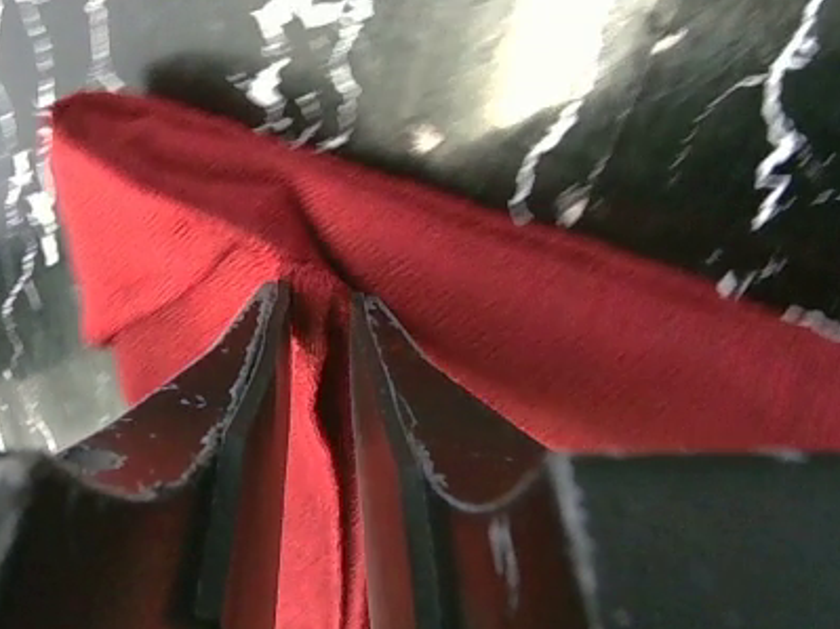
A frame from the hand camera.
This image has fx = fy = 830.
How far is it from the fingertips to the red cloth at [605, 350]?
52 mm.

